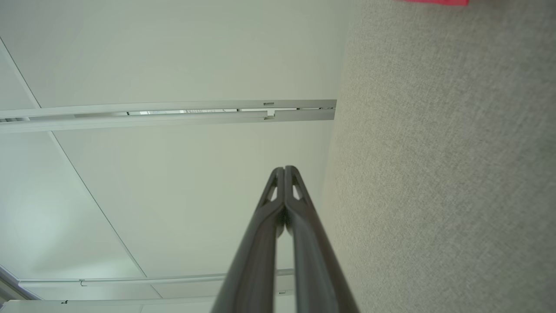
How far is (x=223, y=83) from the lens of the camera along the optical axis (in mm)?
665

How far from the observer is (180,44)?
59.4 cm

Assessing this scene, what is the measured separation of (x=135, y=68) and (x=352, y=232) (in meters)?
0.703

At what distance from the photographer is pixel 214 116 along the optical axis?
27.78 inches

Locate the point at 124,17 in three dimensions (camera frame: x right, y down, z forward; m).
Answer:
(-0.403, -0.364, 0.546)

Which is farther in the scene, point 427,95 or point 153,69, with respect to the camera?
point 153,69

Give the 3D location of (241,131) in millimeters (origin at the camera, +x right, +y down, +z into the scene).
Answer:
(-126, -85, 743)

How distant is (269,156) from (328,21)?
46.5 cm

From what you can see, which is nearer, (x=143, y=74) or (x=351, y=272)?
(x=351, y=272)

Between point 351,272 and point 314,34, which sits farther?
point 314,34

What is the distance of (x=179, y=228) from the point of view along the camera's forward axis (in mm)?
933

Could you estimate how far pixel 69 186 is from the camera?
0.763m

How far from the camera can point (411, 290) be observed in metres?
0.190

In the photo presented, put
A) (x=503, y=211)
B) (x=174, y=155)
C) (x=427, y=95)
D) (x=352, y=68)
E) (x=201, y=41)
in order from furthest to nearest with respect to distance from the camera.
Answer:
(x=174, y=155), (x=201, y=41), (x=352, y=68), (x=427, y=95), (x=503, y=211)

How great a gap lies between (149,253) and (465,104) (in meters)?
1.228

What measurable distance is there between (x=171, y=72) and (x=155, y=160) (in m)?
0.312

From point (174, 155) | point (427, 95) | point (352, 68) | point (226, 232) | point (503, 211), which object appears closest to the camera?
point (503, 211)

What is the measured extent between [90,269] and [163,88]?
1.025 meters

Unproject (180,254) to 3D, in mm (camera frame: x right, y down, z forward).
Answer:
(-474, 478, 1029)

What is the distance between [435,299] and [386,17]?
0.854ft

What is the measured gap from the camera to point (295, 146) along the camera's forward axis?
0.795 meters

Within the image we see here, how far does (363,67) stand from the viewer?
0.271 meters

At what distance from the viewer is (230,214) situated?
0.947 meters
